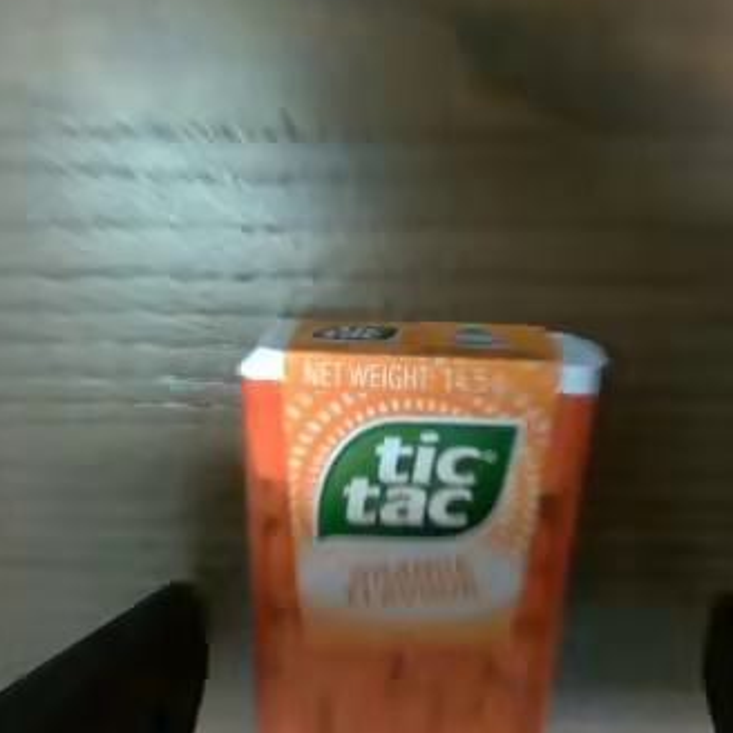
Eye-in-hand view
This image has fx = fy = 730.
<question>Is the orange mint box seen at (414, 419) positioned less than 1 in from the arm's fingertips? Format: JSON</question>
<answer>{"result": false}</answer>
